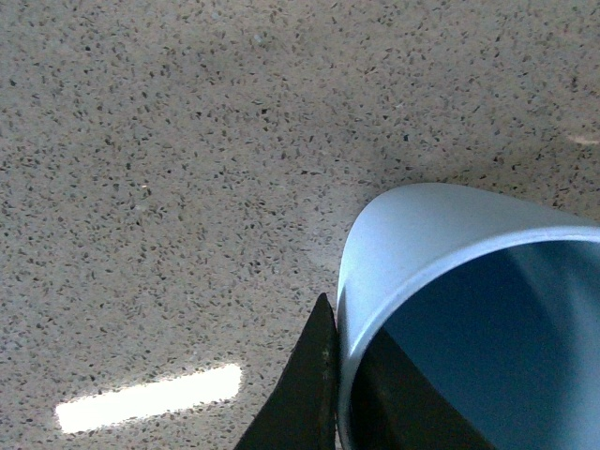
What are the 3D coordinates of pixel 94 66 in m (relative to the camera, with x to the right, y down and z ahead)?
(-0.086, -0.069, 0.156)

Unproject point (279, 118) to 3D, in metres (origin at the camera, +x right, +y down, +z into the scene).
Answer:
(-0.009, -0.048, 0.162)

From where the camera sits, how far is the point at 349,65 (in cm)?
15.9

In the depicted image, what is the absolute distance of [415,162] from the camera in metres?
0.166

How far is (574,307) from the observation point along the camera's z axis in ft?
0.358

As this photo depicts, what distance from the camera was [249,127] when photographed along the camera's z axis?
6.37 inches

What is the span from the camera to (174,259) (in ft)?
0.557

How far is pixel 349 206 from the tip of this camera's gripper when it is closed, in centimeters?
7.6

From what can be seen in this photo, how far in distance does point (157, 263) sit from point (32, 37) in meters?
0.107

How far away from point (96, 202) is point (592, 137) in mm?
224

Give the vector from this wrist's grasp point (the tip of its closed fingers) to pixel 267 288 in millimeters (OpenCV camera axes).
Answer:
(-24, 5, 72)

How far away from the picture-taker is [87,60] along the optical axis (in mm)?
156

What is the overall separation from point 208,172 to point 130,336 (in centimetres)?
8.5

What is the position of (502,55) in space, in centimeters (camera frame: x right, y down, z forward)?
(8.8, -7.6, 16.0)

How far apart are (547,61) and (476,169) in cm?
5.4

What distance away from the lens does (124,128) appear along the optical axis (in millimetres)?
160

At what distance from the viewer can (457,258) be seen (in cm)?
6.3

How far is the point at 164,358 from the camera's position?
0.581 ft

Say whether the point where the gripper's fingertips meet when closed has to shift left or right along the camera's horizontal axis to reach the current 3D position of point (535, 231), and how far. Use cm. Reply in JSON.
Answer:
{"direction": "right", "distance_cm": 3.1}

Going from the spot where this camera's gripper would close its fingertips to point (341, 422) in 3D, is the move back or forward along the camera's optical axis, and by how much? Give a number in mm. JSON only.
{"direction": "back", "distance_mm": 27}
